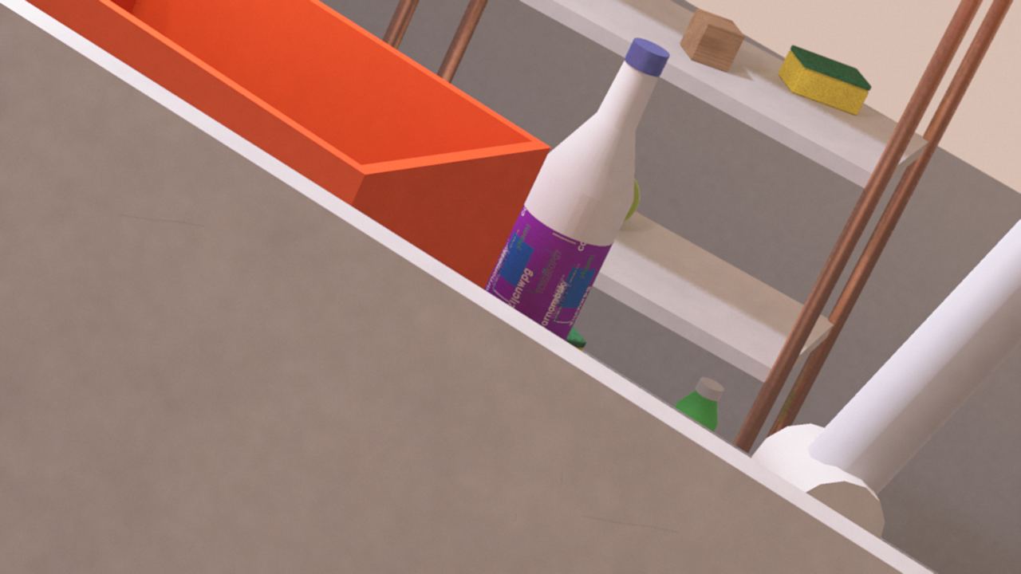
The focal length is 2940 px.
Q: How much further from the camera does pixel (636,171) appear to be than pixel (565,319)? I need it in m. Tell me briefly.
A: 3.10 m, approximately.
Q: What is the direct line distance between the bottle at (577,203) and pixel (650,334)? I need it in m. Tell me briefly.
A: About 2.41 m, straight-line.
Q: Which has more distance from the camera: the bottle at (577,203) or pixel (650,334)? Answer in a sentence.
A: I think pixel (650,334).
